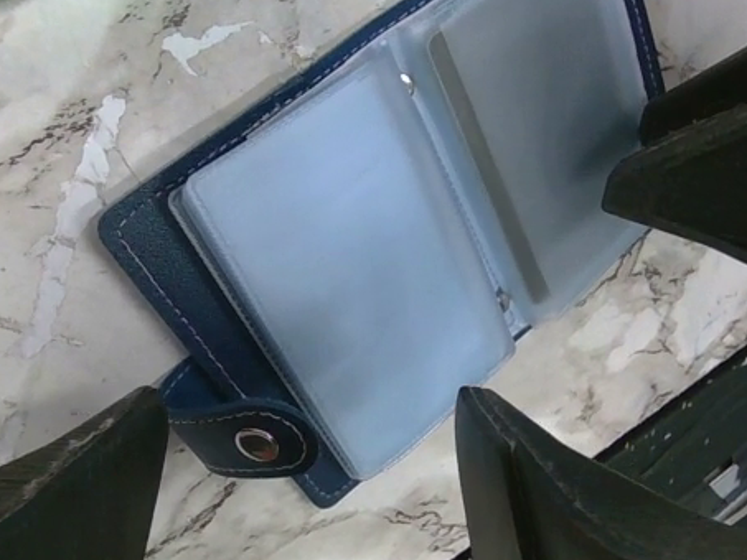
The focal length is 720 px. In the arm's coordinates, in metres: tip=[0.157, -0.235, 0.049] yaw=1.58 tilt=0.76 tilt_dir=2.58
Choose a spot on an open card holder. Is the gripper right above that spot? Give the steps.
Open card holder: at (370, 239)
Spot straight below the gripper: (268, 367)
Offset right in the image: about 0.027 m
Offset up in the image: about 0.029 m
Image right, in the arm's axes = (cos(yaw), sin(yaw)) = (cos(1.58), sin(1.58)) = (-0.009, 1.000)
Image up, in the arm's axes = (-sin(yaw), cos(yaw)) = (-1.000, -0.009)
Move = offset right * image right + offset up * image up = 0.027 * (-0.009, 1.000) + 0.029 * (-1.000, -0.009) = (-0.029, 0.027) m
New position = tip + move = (0.157, -0.235) + (-0.029, 0.027) = (0.128, -0.208) m
Length of the move = sqrt((-0.029)^2 + 0.027^2) = 0.040 m
Lined up (within 0.02 m)? 0.040 >= 0.02, so no
